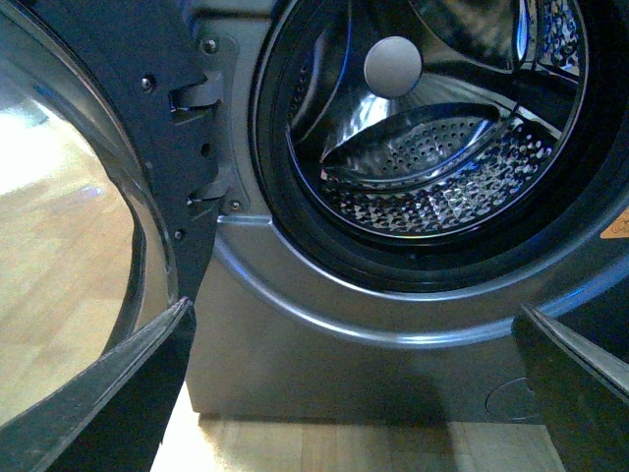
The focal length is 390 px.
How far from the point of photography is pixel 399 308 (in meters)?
0.475

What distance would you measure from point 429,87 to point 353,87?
0.495ft

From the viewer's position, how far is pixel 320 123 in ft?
2.531

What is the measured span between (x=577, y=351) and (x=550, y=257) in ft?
1.361

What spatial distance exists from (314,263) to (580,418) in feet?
1.225

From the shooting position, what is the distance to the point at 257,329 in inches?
19.42

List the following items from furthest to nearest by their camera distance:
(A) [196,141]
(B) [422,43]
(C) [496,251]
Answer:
1. (B) [422,43]
2. (C) [496,251]
3. (A) [196,141]

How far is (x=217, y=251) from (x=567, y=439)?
0.375 m

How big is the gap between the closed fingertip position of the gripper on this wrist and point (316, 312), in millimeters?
385

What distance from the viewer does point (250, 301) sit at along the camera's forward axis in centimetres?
46.6

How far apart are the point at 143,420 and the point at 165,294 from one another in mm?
201

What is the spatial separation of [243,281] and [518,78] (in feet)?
2.122

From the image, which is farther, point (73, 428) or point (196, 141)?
point (196, 141)

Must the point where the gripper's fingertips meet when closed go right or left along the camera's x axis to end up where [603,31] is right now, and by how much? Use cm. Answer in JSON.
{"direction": "right", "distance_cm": 24.6}

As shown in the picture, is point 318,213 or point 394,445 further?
point 394,445

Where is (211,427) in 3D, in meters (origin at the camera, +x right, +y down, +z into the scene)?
(-0.159, 0.289, 0.607)

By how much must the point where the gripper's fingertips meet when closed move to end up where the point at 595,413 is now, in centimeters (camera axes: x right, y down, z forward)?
(4.3, 1.4, -2.8)

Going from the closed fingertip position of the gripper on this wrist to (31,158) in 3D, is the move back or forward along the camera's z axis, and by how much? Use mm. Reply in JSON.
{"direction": "forward", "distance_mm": 127}

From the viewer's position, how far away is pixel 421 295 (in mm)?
469

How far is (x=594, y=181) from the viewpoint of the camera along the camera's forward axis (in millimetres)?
397

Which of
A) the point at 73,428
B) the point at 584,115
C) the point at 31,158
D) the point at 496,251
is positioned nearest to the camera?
the point at 73,428

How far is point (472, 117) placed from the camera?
791mm

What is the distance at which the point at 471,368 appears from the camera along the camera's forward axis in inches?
20.83

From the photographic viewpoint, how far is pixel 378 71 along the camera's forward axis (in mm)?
722

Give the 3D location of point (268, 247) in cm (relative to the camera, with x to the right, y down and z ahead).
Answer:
(-4.9, 0.6, 42.8)

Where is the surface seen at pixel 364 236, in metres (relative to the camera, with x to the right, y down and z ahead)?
(0.064, -0.007, 0.499)
